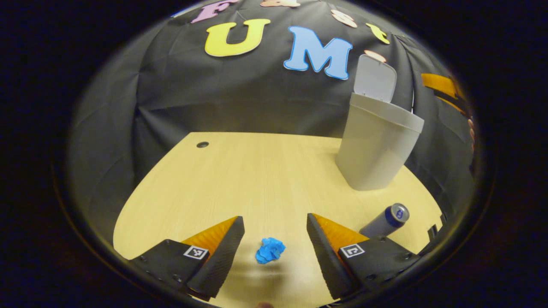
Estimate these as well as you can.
distance from camera to pixel (359, 116)?
In camera coordinates, pixel (359, 116) has a depth of 30.7 centimeters.
Please determine how far apart pixel (193, 140) and pixel (238, 188) are.
The 3D distance between pixel (193, 140) and pixel (238, 188) comes to 38.9 centimeters.
depth of pixel (192, 108)
From the lens, pixel (192, 108) is about 54.9 centimeters away.
What's the additional depth of pixel (193, 140) compared with pixel (207, 215)?
How much farther pixel (193, 140) is than pixel (207, 215) from the camera: 30.0 centimeters.
depth from camera for pixel (238, 188)
The range from the camera to pixel (238, 188) is 31.1 centimeters.
How far off is pixel (359, 116) from pixel (207, 215)?
A straight line from pixel (207, 215) to pixel (359, 116) would be 45.9 centimeters long.
